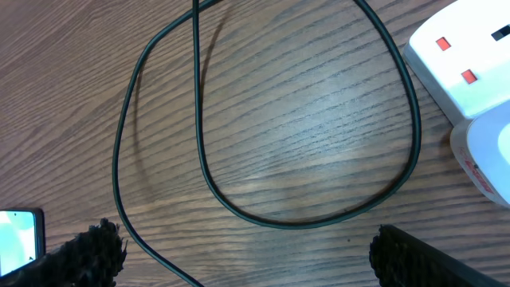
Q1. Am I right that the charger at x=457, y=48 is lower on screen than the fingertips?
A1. No.

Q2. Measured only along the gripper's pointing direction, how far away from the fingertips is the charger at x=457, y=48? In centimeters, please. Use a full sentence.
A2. The approach depth from the fingertips to the charger at x=457, y=48 is about 8 cm.

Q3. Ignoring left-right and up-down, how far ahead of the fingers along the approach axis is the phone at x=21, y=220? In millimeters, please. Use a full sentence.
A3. The remaining forward travel before the fingers are even with the phone at x=21, y=220 is 160 mm.

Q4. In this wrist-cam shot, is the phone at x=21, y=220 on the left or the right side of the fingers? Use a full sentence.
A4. The phone at x=21, y=220 lies to the gripper's left.

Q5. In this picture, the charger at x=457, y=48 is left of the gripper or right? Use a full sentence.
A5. To reach the charger at x=457, y=48, the hand has to go right.

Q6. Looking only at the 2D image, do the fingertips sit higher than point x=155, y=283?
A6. Yes.

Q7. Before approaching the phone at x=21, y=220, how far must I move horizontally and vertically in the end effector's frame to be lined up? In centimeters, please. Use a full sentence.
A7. The alignment correction needed for the phone at x=21, y=220 in the tool frame is 27 cm to the left and 14 cm down.

